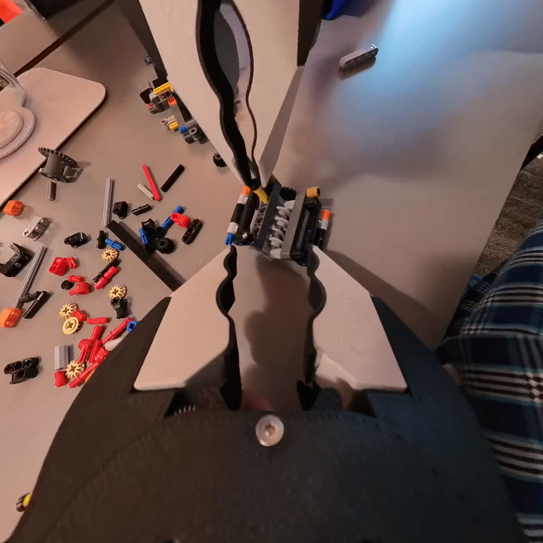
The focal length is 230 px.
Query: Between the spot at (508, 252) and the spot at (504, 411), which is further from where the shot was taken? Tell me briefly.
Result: The spot at (508, 252), it's more distant.
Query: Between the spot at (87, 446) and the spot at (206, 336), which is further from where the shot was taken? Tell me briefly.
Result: The spot at (206, 336), it's more distant.
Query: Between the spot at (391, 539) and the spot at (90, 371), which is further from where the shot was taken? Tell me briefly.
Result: The spot at (90, 371), it's more distant.
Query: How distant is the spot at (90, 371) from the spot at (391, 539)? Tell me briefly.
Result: About 19 cm.
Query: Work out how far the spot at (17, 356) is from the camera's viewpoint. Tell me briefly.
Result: About 17 cm from the camera.
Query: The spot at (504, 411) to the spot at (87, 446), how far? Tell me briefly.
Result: Around 12 cm.
